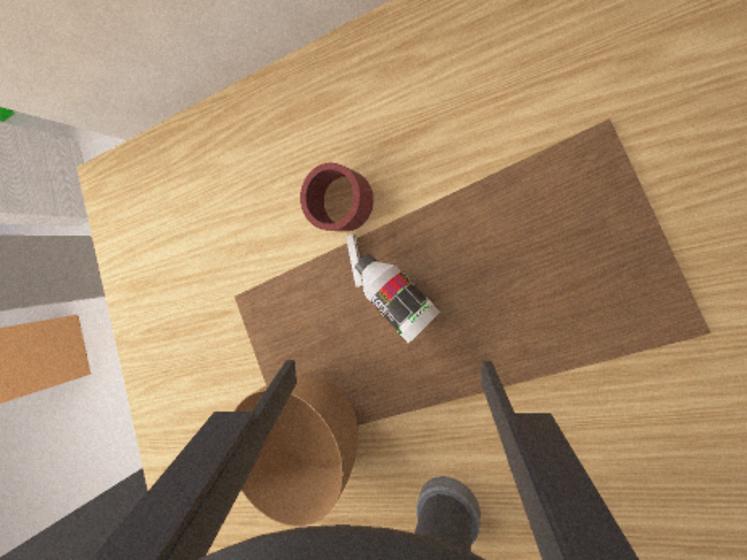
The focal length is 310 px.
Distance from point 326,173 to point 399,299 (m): 0.212
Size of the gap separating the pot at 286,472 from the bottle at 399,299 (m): 0.142
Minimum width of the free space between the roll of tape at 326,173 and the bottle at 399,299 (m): 0.049
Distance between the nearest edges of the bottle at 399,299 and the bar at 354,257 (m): 0.013
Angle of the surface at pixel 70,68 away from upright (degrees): 0
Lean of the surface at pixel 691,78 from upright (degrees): 90
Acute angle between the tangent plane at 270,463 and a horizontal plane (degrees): 75
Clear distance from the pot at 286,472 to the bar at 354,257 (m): 0.156
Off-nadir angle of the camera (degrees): 24
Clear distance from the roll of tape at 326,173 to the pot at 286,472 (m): 0.224
